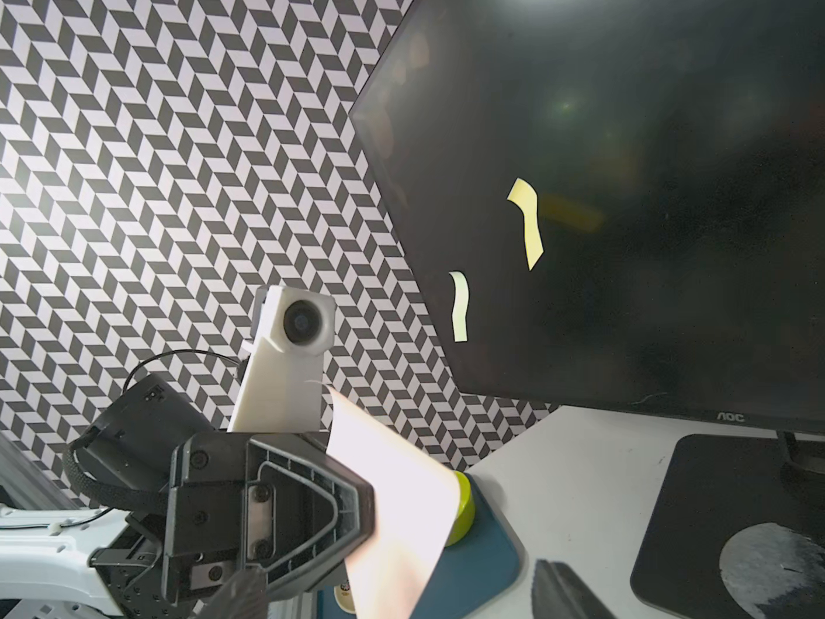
how much do we shift the wrist sideways to center the fingers on the pink sticky note at (392, 517)
Right 0.4 centimeters
Along the gripper's pointing direction, how far is the fingertip plane from the pink sticky note at (392, 517)?
A. 3.2 centimeters B. 0.7 centimeters C. 1.5 centimeters D. 0.4 centimeters
A
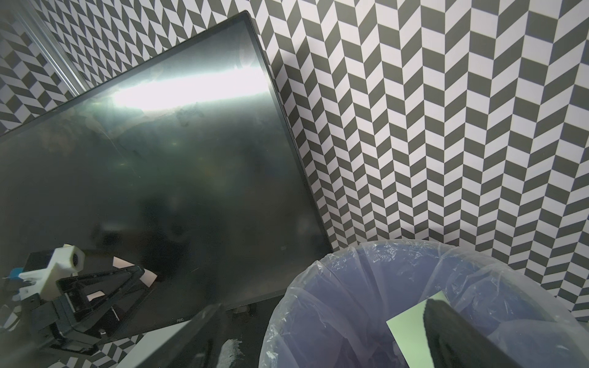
how much do we shift the wrist sideways to center the fingers on the monitor at (159, 178)
A. right 20.8 centimeters B. left 20.8 centimeters
B
Along the gripper's pointing direction, how far is the fingertip plane from the bin at (299, 296)?
A. 5.6 centimeters B. 10.1 centimeters
B
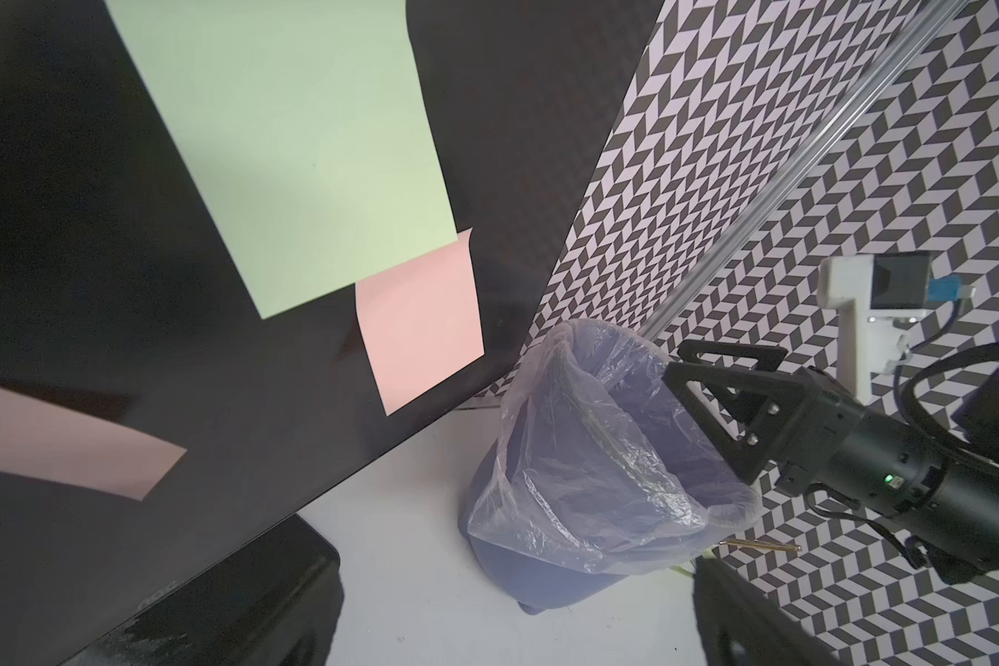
how much do we shift the wrist sideways to center the fingers on the loose plastic liner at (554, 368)
A. right 6.2 centimeters B. left 6.2 centimeters
A
Along the gripper's pointing direction, how far is the fingertip plane from the low pink note?
1.6 centimeters
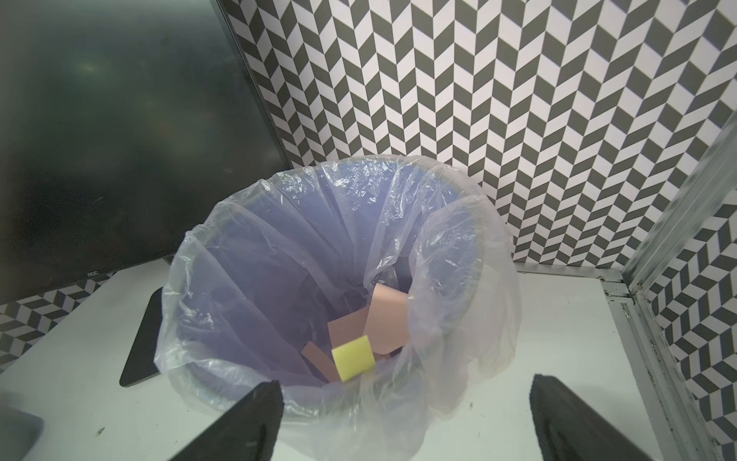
how much do we shift the wrist sideways to center the fingers on the lilac bin at (278, 240)
A. right 12.2 centimeters B. left 12.2 centimeters
B
Along the gripper's pointing direction, how far is the fingertip plane from the lilac bin at (278, 240)?
A. 19.0 centimeters B. 11.2 centimeters
A
